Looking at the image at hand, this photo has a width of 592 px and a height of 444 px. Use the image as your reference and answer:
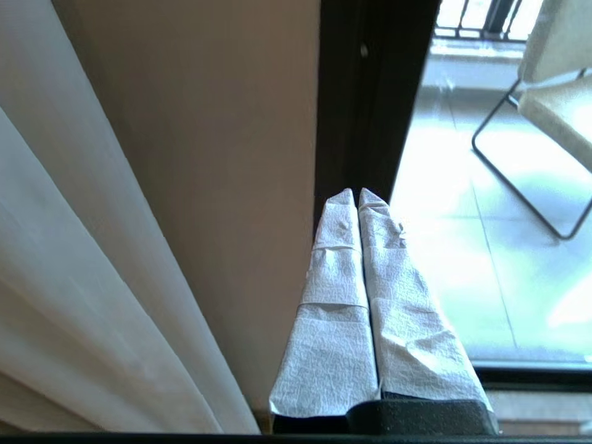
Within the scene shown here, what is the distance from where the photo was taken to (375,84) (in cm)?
43.7

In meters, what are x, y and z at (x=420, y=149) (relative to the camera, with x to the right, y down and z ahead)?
(0.601, -0.340, 1.888)

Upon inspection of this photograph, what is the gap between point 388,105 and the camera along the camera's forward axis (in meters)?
0.46

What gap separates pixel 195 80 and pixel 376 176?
30.0 cm

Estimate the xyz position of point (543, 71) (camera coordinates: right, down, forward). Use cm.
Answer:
(98.8, -59.9, 153.5)

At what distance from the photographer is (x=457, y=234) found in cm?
161.4

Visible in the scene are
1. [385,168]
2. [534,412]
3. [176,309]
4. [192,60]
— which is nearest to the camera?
[192,60]

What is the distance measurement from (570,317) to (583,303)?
0.290 ft

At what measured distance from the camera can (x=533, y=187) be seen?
175.5 cm

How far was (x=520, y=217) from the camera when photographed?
1.67 meters

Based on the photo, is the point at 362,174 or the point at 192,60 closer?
the point at 192,60

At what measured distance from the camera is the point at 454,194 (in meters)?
1.74

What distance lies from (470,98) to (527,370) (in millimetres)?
1418

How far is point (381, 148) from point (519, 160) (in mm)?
1650

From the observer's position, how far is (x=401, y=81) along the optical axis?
437 mm

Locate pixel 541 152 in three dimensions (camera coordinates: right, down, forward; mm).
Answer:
(1169, -331, 1825)

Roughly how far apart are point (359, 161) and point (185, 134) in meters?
0.23

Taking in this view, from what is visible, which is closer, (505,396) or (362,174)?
(362,174)

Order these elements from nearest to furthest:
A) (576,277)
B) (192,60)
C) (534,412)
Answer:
(192,60) → (534,412) → (576,277)

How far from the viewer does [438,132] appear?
6.401ft

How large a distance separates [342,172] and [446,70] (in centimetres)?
177.9

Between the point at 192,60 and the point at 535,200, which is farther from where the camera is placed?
the point at 535,200

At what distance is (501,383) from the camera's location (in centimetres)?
121.8
